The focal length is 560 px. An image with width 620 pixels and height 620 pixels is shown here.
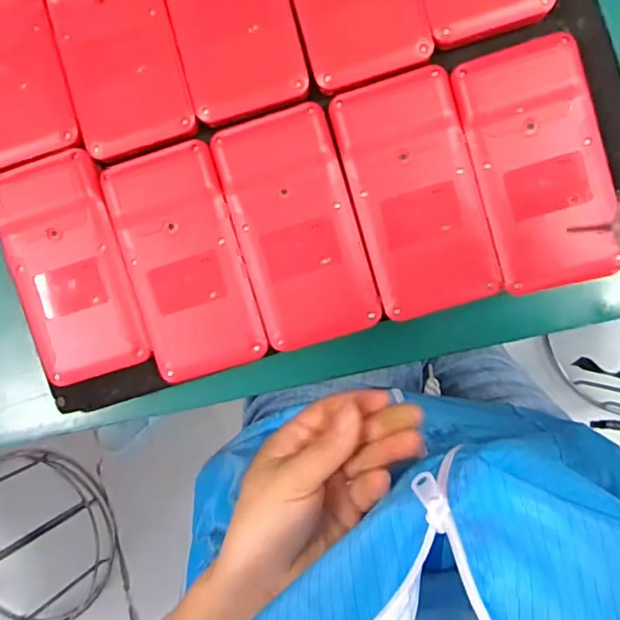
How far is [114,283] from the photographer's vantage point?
1.010 feet

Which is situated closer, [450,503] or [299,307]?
[450,503]

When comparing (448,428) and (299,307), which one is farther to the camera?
(448,428)

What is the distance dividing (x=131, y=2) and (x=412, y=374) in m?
0.365

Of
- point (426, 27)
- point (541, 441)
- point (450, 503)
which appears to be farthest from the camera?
point (541, 441)

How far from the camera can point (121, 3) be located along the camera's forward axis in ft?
0.974

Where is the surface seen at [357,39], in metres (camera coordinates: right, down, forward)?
(0.025, -0.139, 0.289)

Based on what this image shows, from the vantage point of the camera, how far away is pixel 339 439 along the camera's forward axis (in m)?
0.308

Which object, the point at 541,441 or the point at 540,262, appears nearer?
the point at 540,262

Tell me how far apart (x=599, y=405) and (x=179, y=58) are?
1044 mm

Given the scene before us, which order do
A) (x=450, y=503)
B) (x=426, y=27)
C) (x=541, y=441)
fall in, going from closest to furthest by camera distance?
(x=450, y=503)
(x=426, y=27)
(x=541, y=441)

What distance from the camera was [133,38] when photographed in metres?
0.297

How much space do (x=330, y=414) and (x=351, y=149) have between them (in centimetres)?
15.0

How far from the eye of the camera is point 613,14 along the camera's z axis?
13.95 inches

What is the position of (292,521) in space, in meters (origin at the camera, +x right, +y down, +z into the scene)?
(-0.009, 0.113, 0.299)

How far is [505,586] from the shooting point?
20.5 centimetres

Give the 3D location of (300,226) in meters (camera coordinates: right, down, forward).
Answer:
(-0.005, -0.044, 0.293)

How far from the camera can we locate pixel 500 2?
0.924 feet

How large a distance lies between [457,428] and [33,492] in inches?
49.89

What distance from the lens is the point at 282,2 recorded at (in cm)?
29.2

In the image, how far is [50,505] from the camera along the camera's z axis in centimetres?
138.2

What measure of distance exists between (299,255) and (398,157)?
0.071 metres
